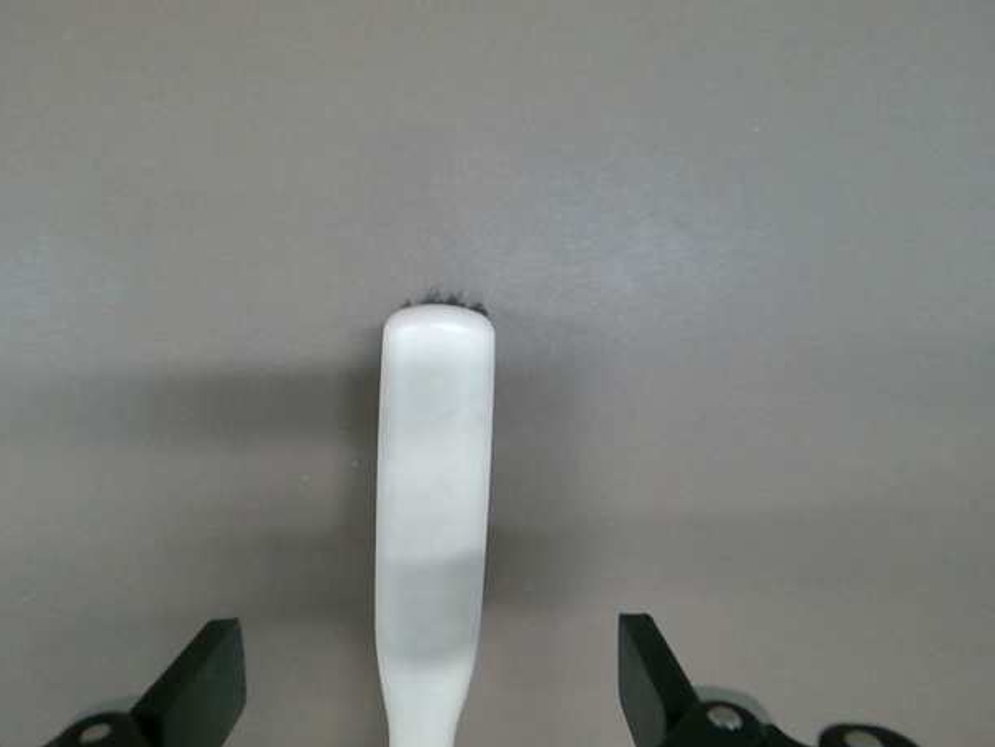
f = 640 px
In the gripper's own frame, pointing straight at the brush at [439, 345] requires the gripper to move up.
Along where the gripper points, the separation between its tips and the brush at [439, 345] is 1.8 in.
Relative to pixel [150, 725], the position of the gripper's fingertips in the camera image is higher.
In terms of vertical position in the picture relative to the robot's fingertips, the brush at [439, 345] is further up.
